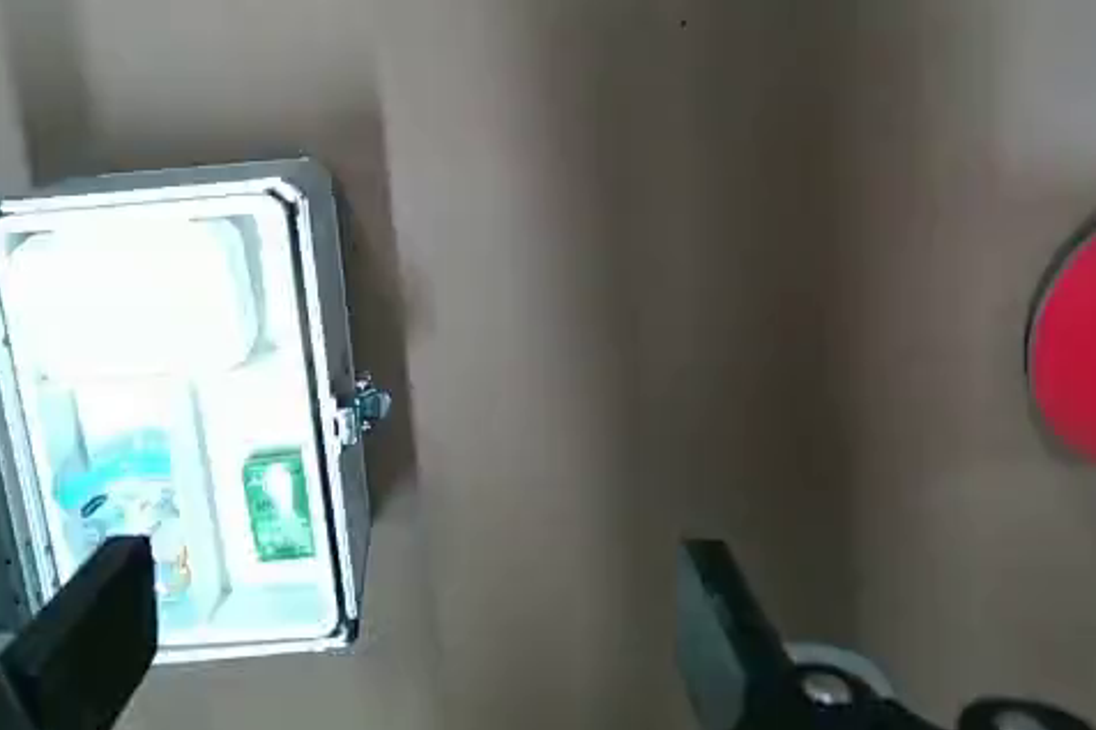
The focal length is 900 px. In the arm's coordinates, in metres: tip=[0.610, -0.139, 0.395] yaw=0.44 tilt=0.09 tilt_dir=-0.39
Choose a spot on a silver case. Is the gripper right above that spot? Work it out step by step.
Silver case: at (169, 390)
Spot straight below the gripper: (428, 222)
Gap right in the image ≈ -0.139 m
Gap up in the image ≈ -0.074 m
Image right, in the arm's axes = (cos(yaw), sin(yaw)) = (cos(0.44), sin(0.44)) = (0.905, 0.426)
Image up, in the arm's axes = (-sin(yaw), cos(yaw)) = (-0.426, 0.905)
Move = gap right · image right + gap up · image up = -0.139 · (0.905, 0.426) + (-0.074) · (-0.426, 0.905) = (-0.094, -0.126) m
New position = tip + move = (0.610, -0.139) + (-0.094, -0.126) = (0.516, -0.265) m
Length of the move = √((-0.094)² + (-0.126)²) = 0.157 m
Lined up (within 0.02 m)? 0.157 ≥ 0.02, so no
